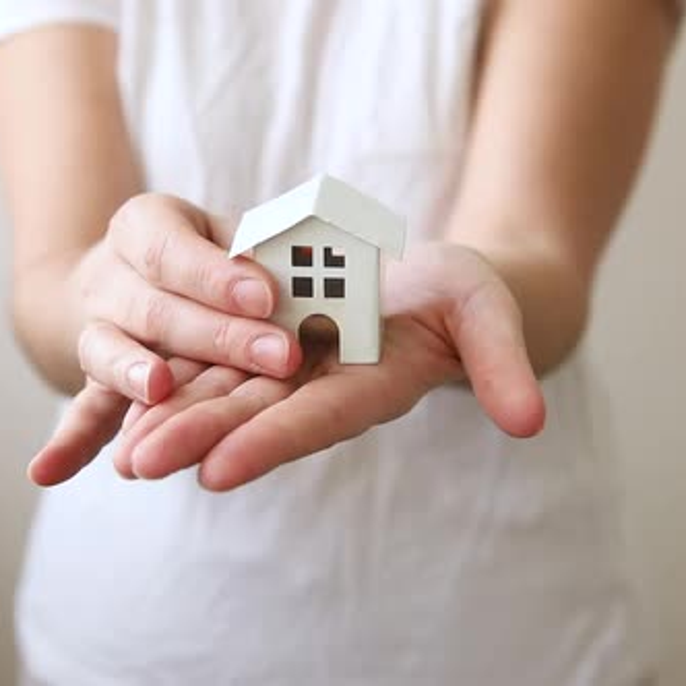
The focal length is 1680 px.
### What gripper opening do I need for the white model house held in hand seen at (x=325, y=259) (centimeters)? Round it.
5

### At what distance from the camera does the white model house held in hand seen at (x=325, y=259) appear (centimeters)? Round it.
49

